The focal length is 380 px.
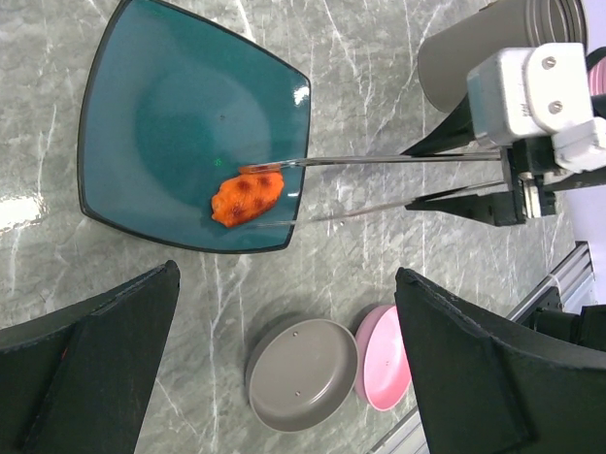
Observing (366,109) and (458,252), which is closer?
(366,109)

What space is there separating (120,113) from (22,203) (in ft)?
0.29

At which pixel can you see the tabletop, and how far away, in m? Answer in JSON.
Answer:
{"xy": [360, 72], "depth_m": 0.437}

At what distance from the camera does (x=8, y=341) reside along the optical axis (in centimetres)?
7.3

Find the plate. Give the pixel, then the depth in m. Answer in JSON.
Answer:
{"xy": [166, 101], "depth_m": 0.294}

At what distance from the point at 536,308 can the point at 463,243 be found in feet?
0.76

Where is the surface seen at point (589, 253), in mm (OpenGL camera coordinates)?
(615, -57, -812)

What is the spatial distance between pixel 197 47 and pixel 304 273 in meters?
0.22

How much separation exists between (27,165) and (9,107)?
39mm

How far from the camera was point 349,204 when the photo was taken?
420 millimetres

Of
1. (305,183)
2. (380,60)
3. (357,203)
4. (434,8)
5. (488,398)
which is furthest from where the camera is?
(434,8)

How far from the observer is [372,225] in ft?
1.44

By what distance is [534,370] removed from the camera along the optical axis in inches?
2.37

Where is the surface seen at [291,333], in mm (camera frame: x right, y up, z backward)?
(-10, -99, -352)

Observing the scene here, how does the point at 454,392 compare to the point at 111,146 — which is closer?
the point at 454,392

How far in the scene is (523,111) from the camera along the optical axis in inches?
6.60

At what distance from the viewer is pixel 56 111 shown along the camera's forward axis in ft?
0.87

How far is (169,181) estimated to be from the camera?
293 mm

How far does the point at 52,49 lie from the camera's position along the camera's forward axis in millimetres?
264
